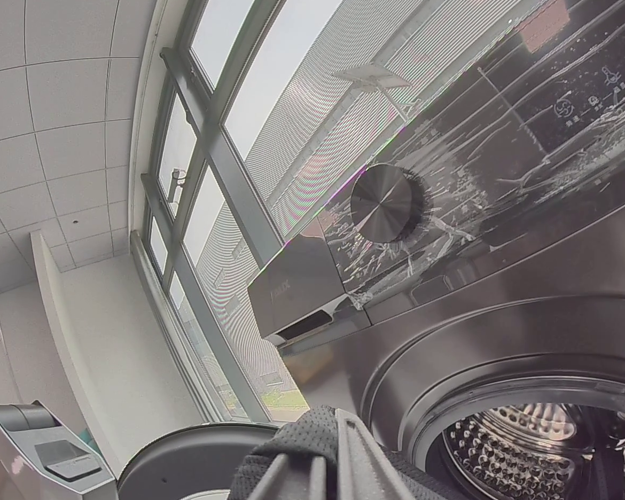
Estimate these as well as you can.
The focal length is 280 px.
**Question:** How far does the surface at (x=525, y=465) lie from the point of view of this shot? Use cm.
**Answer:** approx. 30.5 cm

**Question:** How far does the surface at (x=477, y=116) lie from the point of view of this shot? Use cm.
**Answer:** approx. 14.7 cm

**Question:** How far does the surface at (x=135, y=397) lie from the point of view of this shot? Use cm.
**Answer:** approx. 277.1 cm

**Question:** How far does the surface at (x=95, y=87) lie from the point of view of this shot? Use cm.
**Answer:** approx. 163.5 cm

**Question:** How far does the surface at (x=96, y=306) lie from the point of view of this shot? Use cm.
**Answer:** approx. 312.0 cm

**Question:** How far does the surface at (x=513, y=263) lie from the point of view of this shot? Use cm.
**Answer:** approx. 15.0 cm

